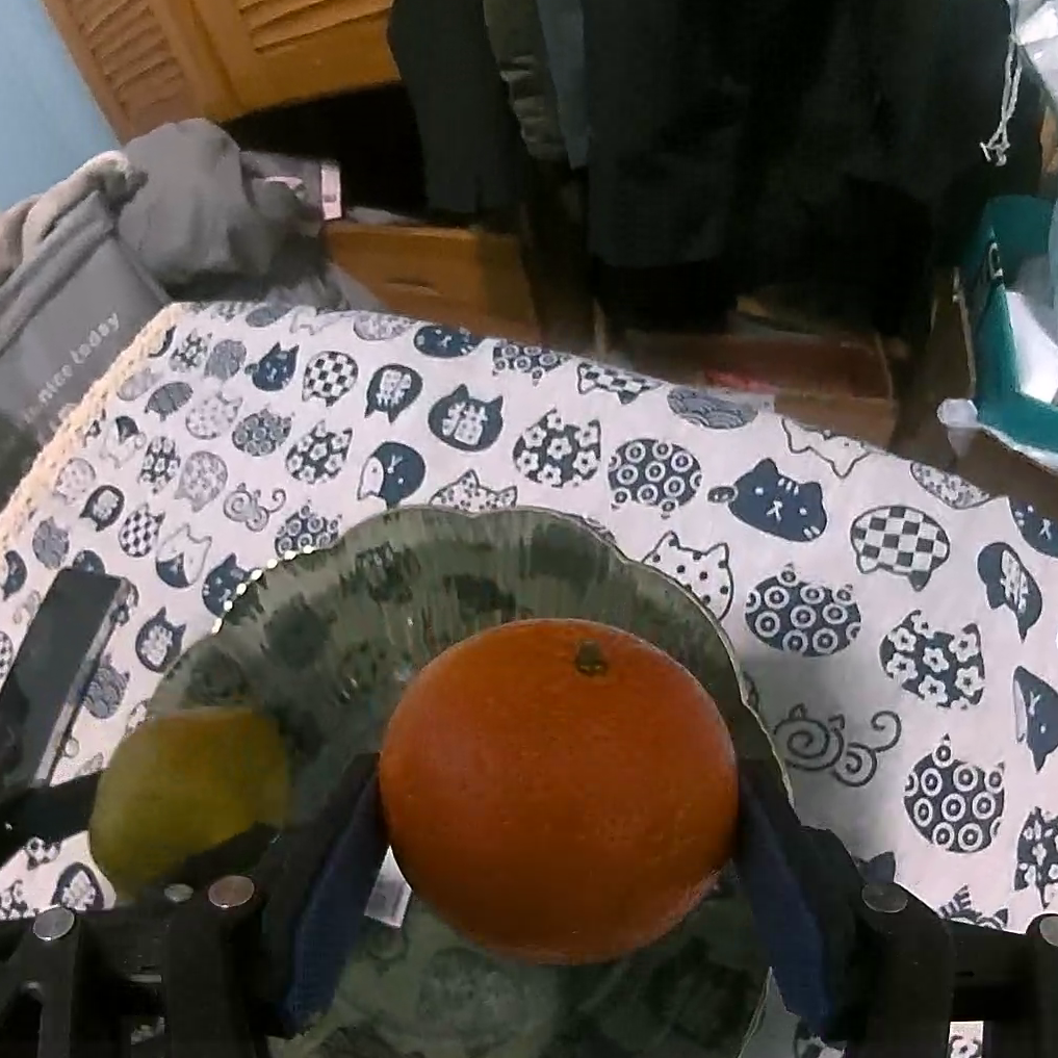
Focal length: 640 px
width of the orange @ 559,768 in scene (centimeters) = 5.8
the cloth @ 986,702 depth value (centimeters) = 18.3
